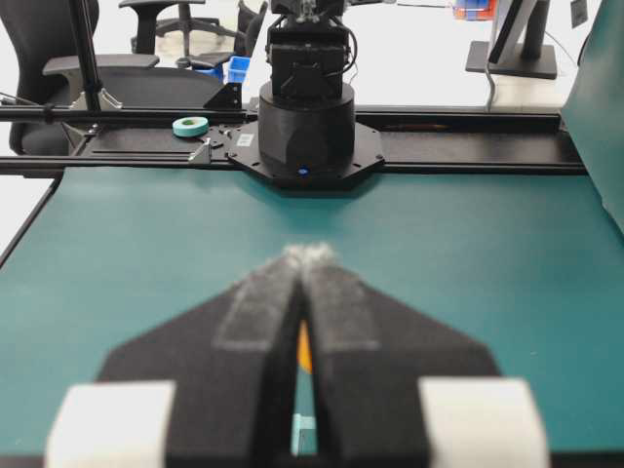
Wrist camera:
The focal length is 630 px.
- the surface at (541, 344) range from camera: 55.0 centimetres
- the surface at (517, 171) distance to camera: 83.5 centimetres
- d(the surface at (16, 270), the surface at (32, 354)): 13.8 centimetres
